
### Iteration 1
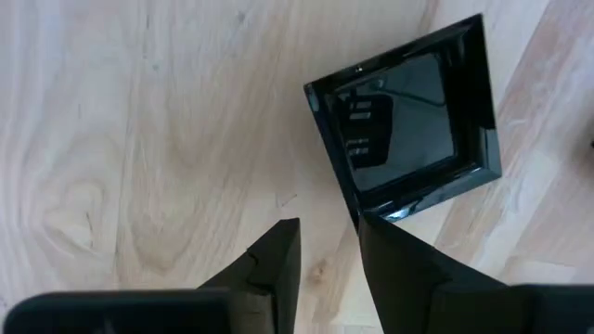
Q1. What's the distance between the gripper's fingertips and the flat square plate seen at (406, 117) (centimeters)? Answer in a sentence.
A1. The distance separating the flat square plate seen at (406, 117) from the fingertips is 4.8 centimetres.


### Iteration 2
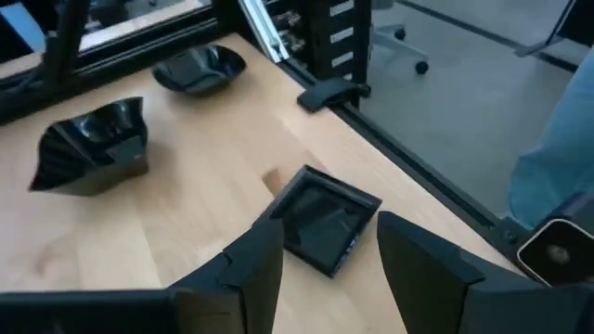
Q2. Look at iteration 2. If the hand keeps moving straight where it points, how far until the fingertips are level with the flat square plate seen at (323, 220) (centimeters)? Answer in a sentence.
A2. Measured along the approach axis, the fingertips are short of the flat square plate seen at (323, 220) by 7.6 centimetres.


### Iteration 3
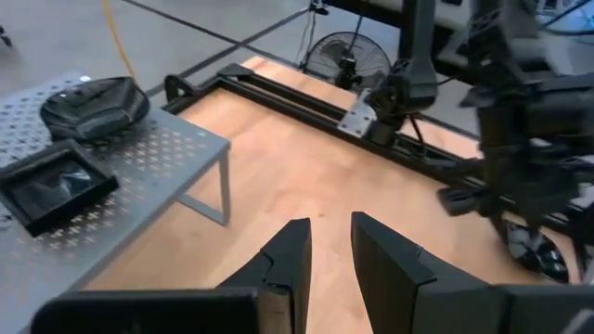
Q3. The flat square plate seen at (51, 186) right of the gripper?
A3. No.

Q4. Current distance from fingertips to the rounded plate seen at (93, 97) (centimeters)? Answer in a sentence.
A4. Measured from the fingertips, the rounded plate seen at (93, 97) is 29.5 centimetres away.


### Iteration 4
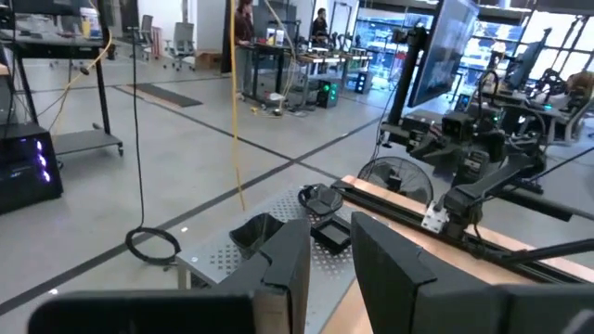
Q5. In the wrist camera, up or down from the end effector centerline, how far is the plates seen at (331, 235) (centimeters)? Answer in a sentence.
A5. In the tool frame, the up-or-down offset from the tool line to the plates seen at (331, 235) is 21.9 centimetres down.

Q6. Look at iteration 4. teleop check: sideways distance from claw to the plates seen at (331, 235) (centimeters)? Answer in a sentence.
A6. The lateral shift required before the jaws line up with the plates seen at (331, 235) is 4.3 centimetres to the right.

